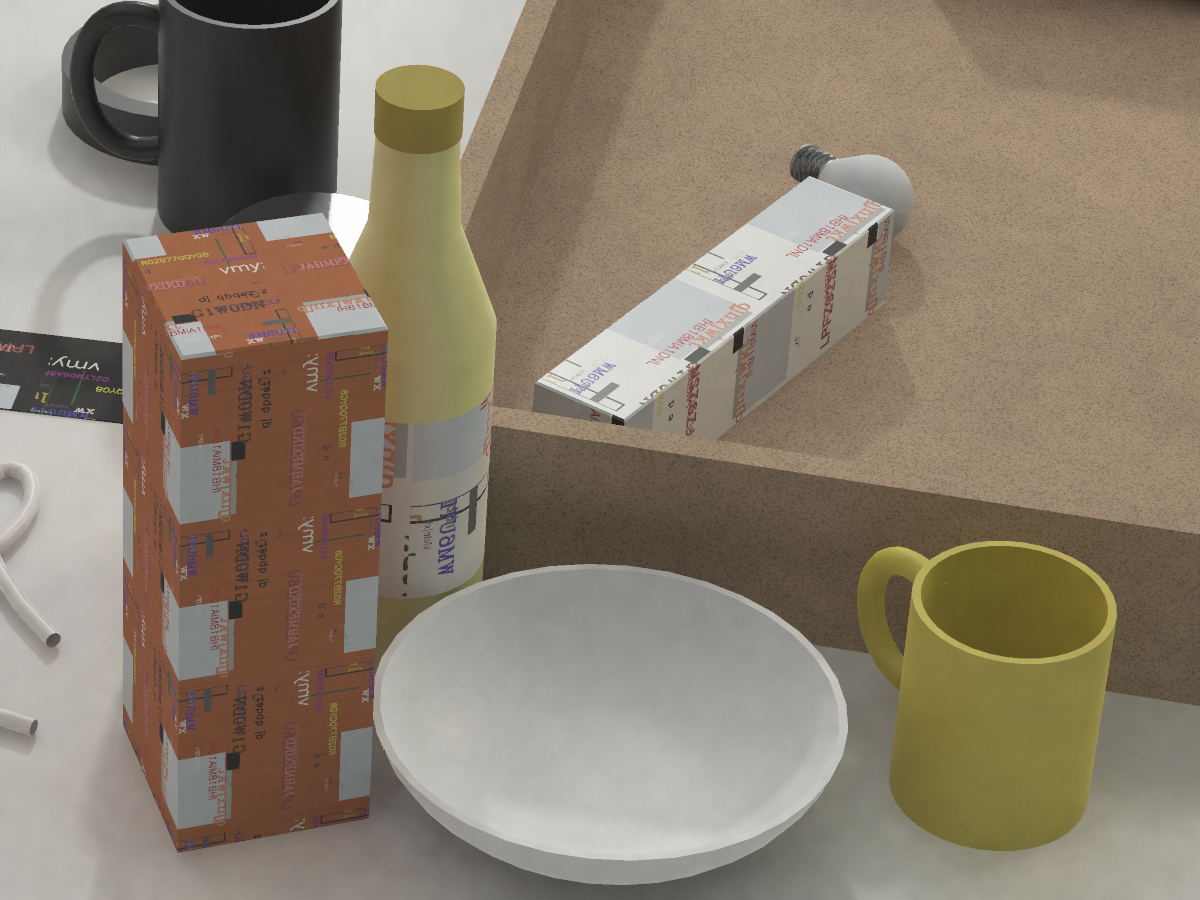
The mug at (x=986, y=712) is at a depth of 1.52 m.
In camera coordinates, the box at (x=251, y=527) has a depth of 1.46 m.
The camera is separated from point (x=1057, y=201) by 1.91 m.
The distance between the lens and point (x=1093, y=11) is 2.04 m.
Measured from the camera, point (x=552, y=578) is 1.61 m away.
The distance from the camera to point (x=860, y=21) is 2.02 m.
Looking at point (x=111, y=337) and point (x=468, y=330), the one further back is point (x=111, y=337).
